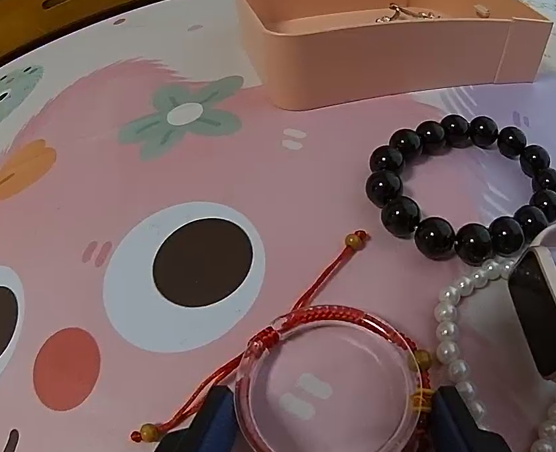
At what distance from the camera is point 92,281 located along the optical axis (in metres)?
0.16

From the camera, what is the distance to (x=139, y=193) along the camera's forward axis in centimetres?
18.7

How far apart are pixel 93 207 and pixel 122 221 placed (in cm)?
2.3

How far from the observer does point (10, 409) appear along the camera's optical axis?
5.00 inches

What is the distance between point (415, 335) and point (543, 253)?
0.05m

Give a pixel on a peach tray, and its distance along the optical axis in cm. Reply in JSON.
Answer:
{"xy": [384, 56], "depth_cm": 19.5}

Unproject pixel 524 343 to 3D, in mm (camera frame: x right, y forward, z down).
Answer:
(87, 121, 39)

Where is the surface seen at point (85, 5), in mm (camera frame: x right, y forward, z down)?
(-401, 681, -462)

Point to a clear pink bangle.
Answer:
(331, 407)

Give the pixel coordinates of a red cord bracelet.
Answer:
[304, 301]

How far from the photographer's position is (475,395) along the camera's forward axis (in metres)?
0.11

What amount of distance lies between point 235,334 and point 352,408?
0.05 m

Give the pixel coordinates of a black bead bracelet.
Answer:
(463, 188)

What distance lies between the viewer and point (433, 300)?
13.7cm

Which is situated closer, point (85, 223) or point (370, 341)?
point (370, 341)

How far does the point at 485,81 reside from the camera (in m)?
0.22

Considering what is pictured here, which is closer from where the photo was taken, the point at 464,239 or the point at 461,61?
the point at 464,239

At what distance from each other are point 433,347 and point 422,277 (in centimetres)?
2.8

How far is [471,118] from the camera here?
200 mm

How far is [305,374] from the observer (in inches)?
4.95

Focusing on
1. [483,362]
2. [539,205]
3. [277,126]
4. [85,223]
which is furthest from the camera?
[277,126]
